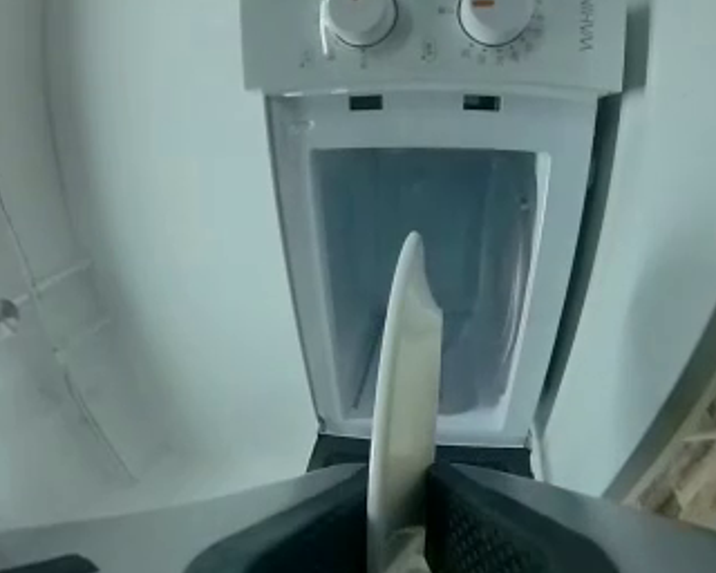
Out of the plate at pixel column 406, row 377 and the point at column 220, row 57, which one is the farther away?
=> the point at column 220, row 57
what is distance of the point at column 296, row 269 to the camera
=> ~29.3 cm
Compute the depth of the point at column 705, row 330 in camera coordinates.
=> ~10.6 cm
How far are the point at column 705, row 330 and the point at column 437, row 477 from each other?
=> ~14.0 cm
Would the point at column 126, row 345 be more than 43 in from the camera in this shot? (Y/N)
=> Y
